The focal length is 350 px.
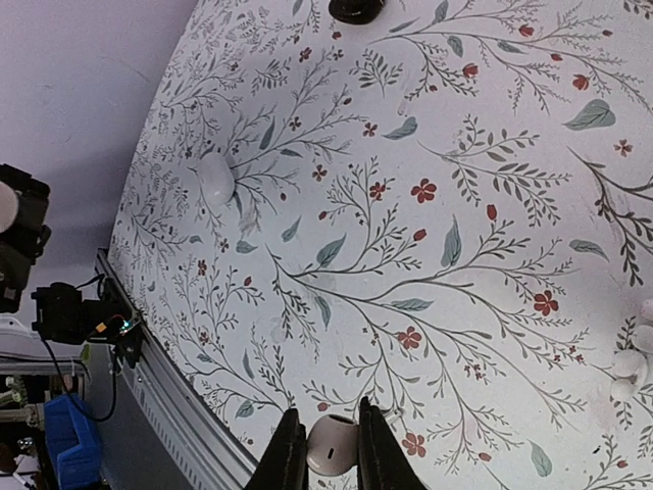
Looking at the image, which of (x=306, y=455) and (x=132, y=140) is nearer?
(x=306, y=455)

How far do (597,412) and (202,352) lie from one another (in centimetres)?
35.7

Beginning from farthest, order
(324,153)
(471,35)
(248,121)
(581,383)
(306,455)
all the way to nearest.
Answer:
(248,121) → (324,153) → (471,35) → (581,383) → (306,455)

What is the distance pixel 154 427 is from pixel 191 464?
10.2 cm

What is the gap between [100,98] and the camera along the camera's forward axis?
0.539 metres

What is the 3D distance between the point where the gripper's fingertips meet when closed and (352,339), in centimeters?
14.8

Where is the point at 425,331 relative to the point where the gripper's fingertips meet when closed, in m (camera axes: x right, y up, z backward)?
(0.060, -0.003, -0.115)

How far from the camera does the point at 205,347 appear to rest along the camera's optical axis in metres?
0.347

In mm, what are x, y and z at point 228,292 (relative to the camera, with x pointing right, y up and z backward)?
(-98, -49, -332)

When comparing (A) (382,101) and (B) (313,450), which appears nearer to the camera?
(B) (313,450)

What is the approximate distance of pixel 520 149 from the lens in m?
0.184

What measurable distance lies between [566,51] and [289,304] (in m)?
0.281

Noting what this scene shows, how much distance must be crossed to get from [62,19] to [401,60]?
2.069ft

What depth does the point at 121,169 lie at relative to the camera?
0.628m

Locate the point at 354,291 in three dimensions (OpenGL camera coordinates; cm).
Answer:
(1.9, -3.4, -24.4)

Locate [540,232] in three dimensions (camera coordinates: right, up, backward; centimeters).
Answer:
(12.1, 0.6, -17.3)

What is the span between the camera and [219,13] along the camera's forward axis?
457 millimetres

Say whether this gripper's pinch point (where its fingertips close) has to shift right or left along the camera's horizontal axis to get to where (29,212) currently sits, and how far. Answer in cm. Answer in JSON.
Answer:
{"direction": "left", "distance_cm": 20.6}

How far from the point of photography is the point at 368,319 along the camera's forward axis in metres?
0.234

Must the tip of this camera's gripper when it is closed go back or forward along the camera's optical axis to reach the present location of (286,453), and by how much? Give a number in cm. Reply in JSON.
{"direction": "back", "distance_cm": 2.6}

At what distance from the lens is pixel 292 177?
0.978ft

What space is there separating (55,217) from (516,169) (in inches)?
29.56

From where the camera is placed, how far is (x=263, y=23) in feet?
1.216

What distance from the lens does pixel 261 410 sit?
0.935ft

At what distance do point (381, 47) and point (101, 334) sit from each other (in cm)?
52.4

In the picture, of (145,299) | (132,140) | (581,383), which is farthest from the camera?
(132,140)

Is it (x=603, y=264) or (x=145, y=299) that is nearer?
(x=603, y=264)
